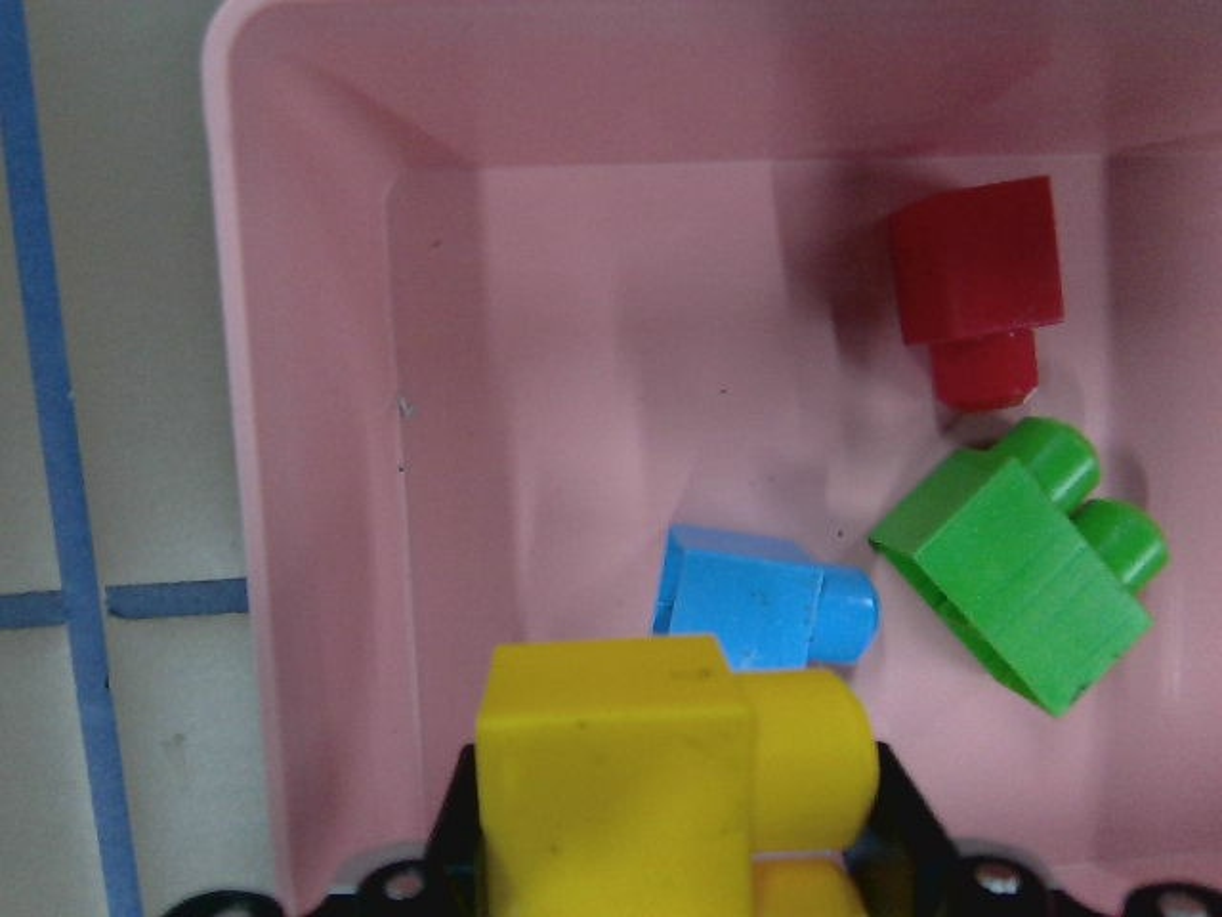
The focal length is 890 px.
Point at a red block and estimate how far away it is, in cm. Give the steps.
Position in the image: (974, 249)
Edges: (967, 189), (994, 407)
Size in the image = √((994 − 967)² + (407 − 189)²) = 220 px
Actual size ≈ 5.9 cm
Distance from the camera = focal length × actual size / size in the image = 890 × 5.9 / 220 = 23.9 cm
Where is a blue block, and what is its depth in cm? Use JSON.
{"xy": [783, 610], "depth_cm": 23.5}
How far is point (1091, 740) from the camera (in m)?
0.281
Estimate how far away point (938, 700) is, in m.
0.276
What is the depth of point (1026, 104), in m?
0.218
